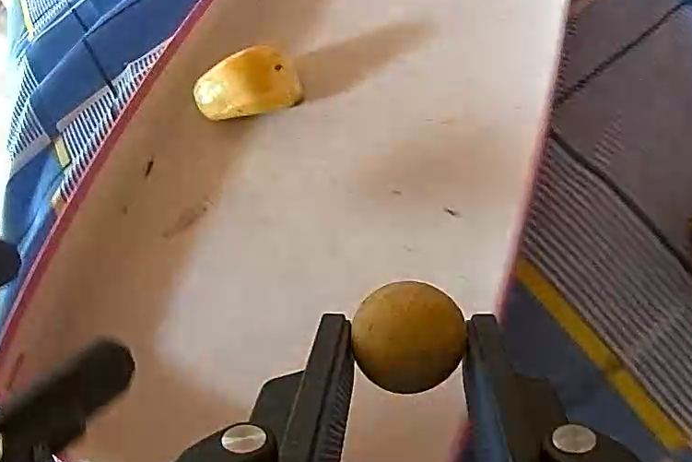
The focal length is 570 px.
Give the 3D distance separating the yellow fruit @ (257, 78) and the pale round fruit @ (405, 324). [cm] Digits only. 16.6
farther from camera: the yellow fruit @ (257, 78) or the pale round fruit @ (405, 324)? yellow fruit
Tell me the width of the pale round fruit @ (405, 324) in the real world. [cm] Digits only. 2.3
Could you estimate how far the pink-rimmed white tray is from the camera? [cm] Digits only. 22.8
